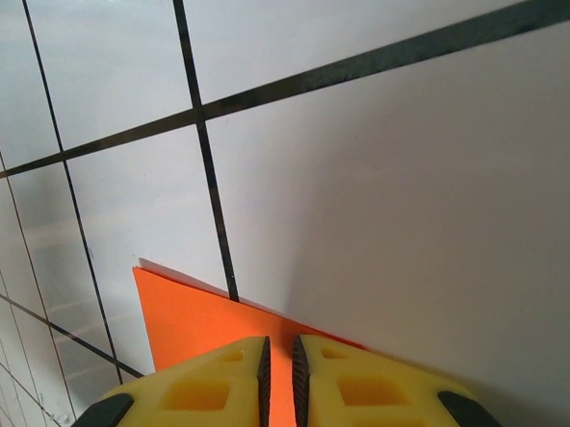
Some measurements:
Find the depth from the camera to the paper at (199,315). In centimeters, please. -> 12.0 centimeters.
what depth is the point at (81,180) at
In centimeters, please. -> 15.7 centimeters.
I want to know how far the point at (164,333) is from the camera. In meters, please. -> 0.139 meters.
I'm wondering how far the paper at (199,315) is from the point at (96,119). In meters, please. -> 0.079 meters.
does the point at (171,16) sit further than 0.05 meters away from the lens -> Yes.
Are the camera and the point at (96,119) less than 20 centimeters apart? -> Yes.
